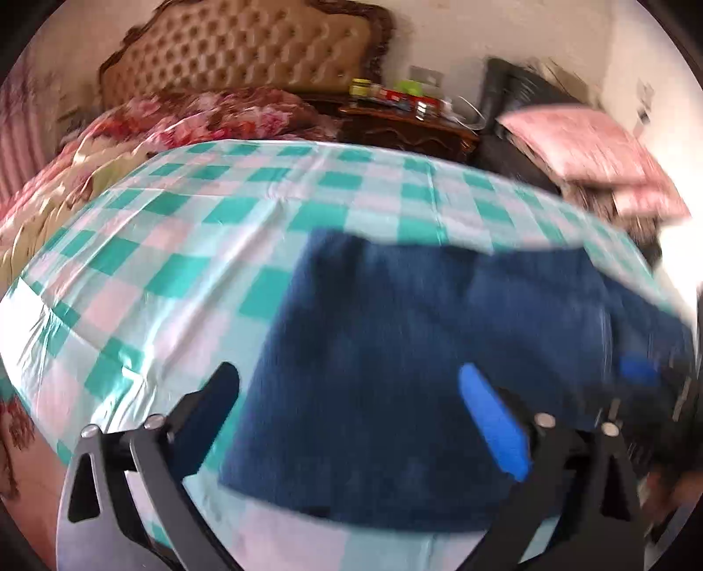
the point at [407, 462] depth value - 12 centimeters
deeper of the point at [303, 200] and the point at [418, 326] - The point at [303, 200]
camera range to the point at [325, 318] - 18 centimeters
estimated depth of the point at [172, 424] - 6 centimeters
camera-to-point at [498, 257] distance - 24 centimeters
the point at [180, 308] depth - 18 centimeters
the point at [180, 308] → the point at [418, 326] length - 18 centimeters
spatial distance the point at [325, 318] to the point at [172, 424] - 13 centimeters
